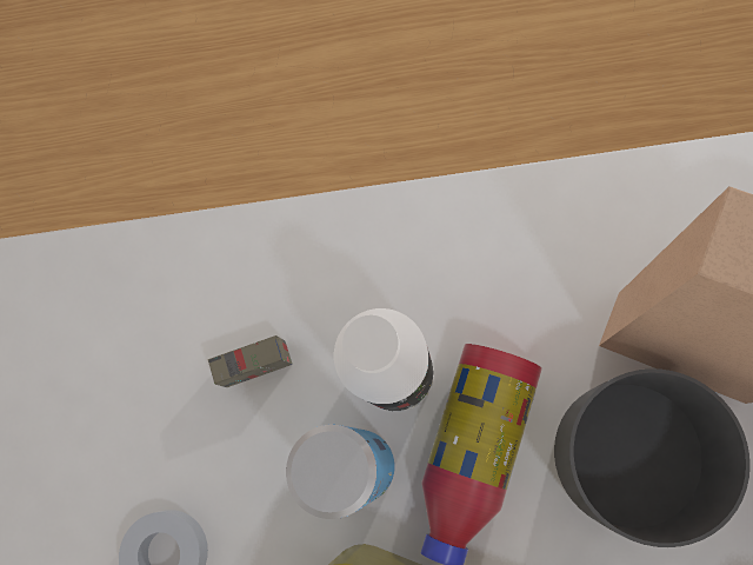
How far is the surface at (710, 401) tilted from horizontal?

89°

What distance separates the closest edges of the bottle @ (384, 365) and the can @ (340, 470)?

2 centimetres

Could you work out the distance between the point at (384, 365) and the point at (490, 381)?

13 centimetres

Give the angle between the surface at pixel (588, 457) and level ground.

0°

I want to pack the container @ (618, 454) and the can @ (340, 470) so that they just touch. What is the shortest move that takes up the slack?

12 centimetres

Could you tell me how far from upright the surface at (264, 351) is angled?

90°

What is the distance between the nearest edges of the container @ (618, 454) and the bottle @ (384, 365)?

10 centimetres

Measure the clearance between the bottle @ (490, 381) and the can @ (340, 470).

2 centimetres

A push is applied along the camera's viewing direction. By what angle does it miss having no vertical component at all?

76°

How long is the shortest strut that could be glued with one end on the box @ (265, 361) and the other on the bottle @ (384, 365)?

5 centimetres

